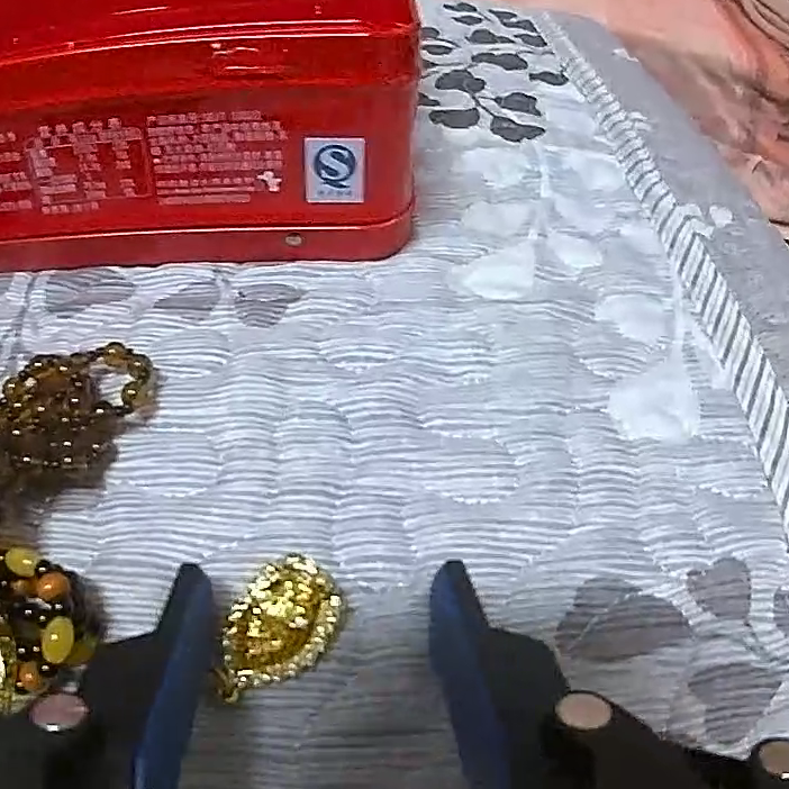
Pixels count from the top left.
nearer the camera, the red box or the gold pendant @ [284, 620]: gold pendant
the gold pendant @ [284, 620] width (inches): 0.7
the gold pendant @ [284, 620] actual length (inches): 1.2
